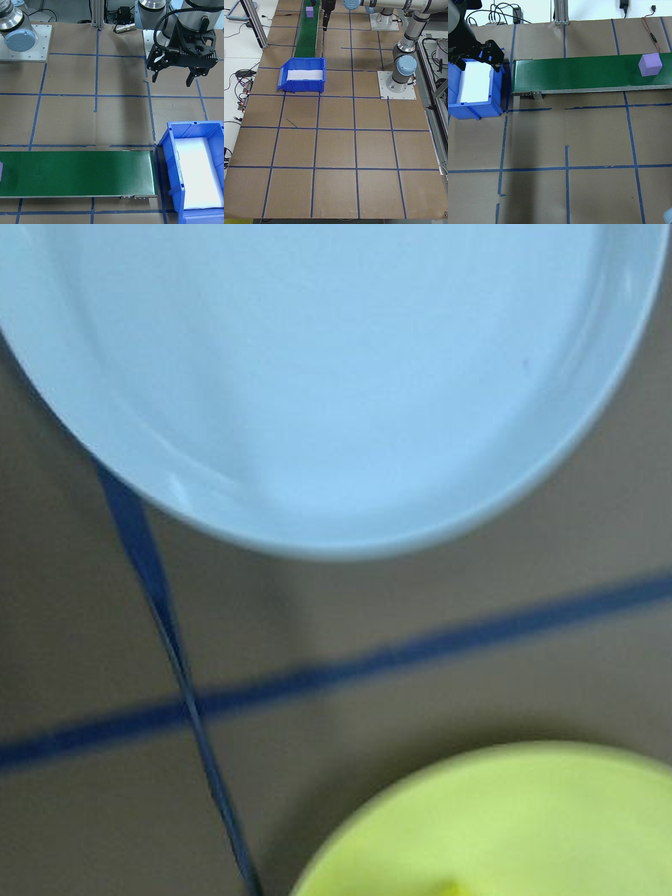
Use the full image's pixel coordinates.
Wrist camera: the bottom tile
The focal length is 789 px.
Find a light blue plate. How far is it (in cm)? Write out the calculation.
Location: (325, 362)
Opposite edges: (38, 392), (612, 392)
Size in the image = 612 - 38 = 574 px
Physical size ~ 16.4 cm
Depth = focal length * physical size / size in the image = 789 * 16.4 / 574 = 22.5 cm
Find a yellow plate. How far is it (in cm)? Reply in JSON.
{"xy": [561, 806], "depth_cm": 27.3}
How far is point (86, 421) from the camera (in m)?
0.227
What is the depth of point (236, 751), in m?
0.268
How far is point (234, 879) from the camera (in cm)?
28.1
